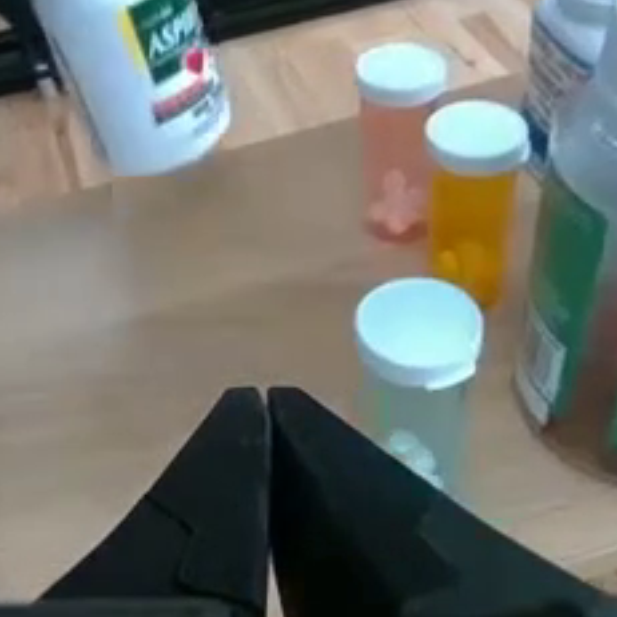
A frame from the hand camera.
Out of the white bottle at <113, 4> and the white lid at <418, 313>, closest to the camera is the white lid.
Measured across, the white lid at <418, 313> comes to 2.6 centimetres.
